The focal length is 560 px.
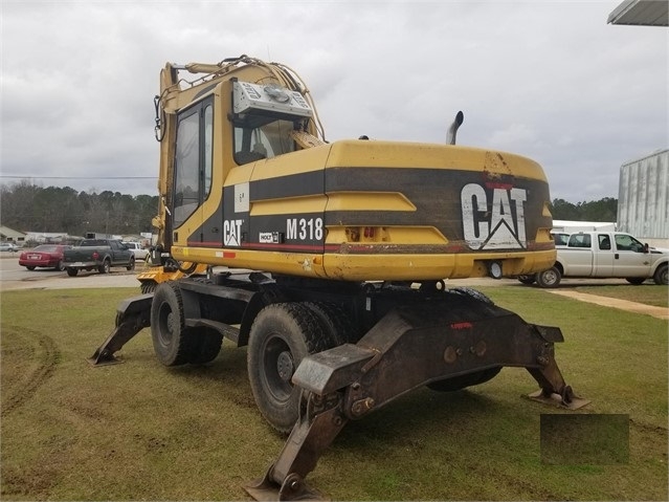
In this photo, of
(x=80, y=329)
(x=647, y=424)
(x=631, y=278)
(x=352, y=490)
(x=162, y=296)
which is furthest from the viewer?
(x=631, y=278)

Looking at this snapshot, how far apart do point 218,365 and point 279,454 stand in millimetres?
3205

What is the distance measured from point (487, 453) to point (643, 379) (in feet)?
9.89

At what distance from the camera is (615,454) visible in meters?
4.12

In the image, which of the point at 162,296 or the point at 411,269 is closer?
the point at 411,269

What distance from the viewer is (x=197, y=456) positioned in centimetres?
409

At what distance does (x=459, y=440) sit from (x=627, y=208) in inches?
1174

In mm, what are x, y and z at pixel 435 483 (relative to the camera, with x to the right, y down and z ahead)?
(655, 1514, 3639)

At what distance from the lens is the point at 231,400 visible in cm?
548

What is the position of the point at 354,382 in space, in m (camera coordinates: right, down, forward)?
(0.13, 0.87, 3.69)

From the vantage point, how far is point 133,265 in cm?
2991

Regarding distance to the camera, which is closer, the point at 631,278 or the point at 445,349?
the point at 445,349

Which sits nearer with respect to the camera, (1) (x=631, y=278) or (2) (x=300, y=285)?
(2) (x=300, y=285)

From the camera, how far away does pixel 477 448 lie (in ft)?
13.9

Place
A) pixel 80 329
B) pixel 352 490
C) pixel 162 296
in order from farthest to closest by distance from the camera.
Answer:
pixel 80 329, pixel 162 296, pixel 352 490

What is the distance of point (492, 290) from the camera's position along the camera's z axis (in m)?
15.8

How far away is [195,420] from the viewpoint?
488 cm

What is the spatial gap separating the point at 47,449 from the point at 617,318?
32.0ft

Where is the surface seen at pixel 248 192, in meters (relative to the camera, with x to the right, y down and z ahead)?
(-0.75, -0.51, 4.86)

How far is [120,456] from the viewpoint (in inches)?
161

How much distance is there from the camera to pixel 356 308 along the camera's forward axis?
4.77 meters

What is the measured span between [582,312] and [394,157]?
349 inches

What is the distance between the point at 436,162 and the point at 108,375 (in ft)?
15.2
